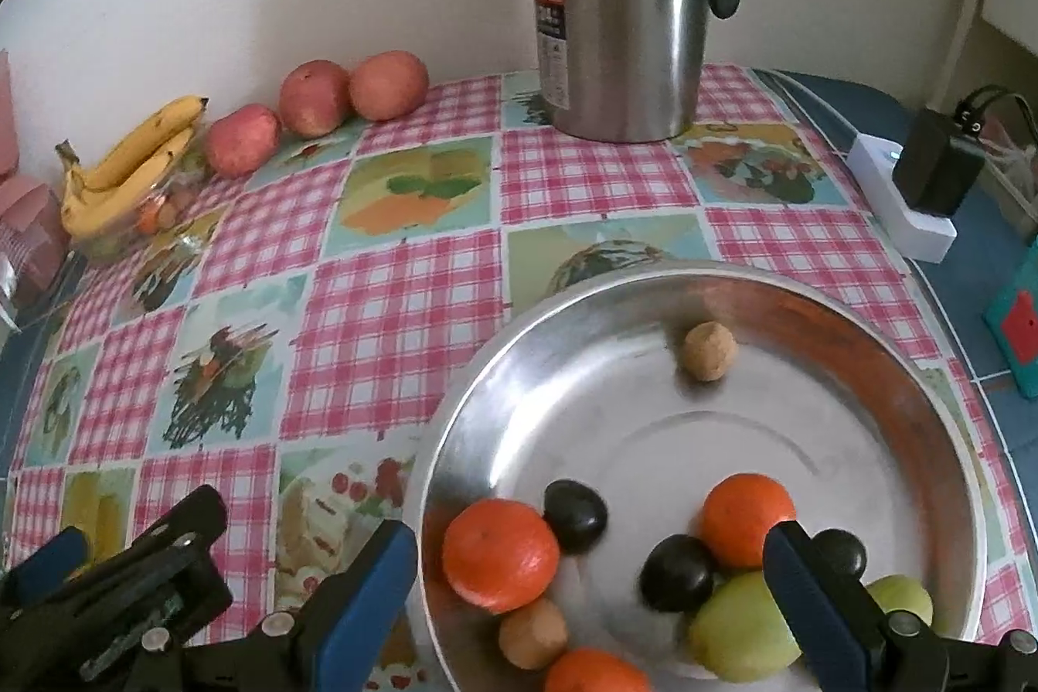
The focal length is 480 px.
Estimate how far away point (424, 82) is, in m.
0.340
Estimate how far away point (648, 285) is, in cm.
20.7
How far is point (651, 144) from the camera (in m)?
0.316
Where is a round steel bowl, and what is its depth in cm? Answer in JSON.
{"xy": [578, 390], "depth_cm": 21.1}
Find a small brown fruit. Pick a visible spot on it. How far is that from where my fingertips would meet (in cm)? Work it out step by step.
Where the fingertips would meet: at (591, 528), depth ≈ 12.9 cm
Small brown fruit: at (706, 356), depth ≈ 20.3 cm
Forward = object depth − fingertip depth = 20.3 − 12.9 = 7.4 cm
Right of the fingertips ≈ 5.1 cm
Down from the fingertips ≈ -5.5 cm
Distance = √(forward² + right² + down²) = √(7.4² + 5.1² + (-5.5)²) = 10.5 cm
